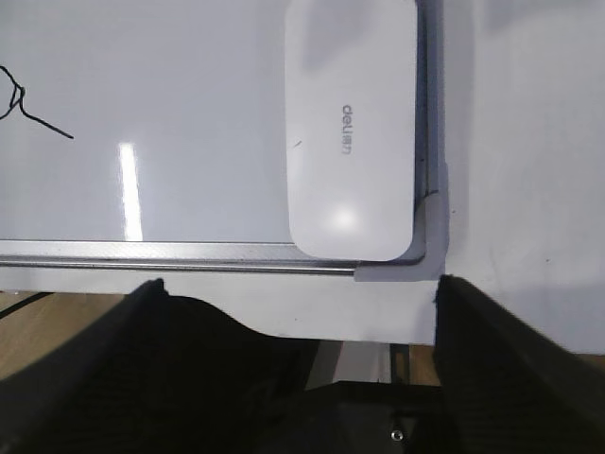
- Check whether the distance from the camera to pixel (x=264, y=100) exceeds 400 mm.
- nope
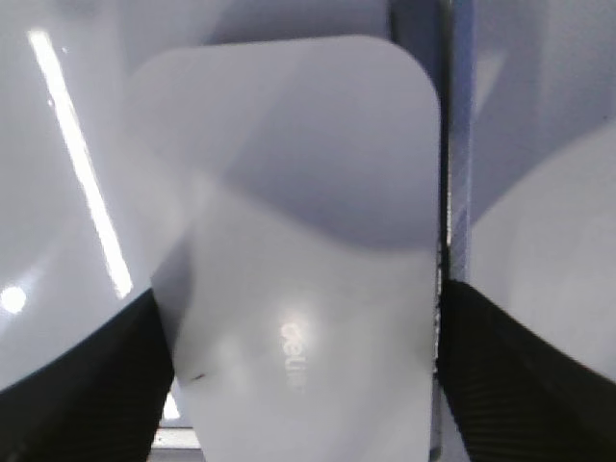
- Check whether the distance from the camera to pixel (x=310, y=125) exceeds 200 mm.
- nope
